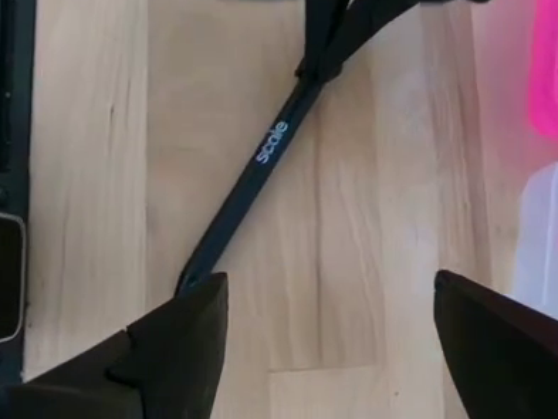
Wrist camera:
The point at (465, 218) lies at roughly 18.5 cm from the camera.
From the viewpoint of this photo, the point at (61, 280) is 16.8 cm away.
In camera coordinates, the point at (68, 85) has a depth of 17.6 cm.
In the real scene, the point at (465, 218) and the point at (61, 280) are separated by 15.7 cm, point to point.
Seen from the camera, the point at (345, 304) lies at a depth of 17.7 cm.
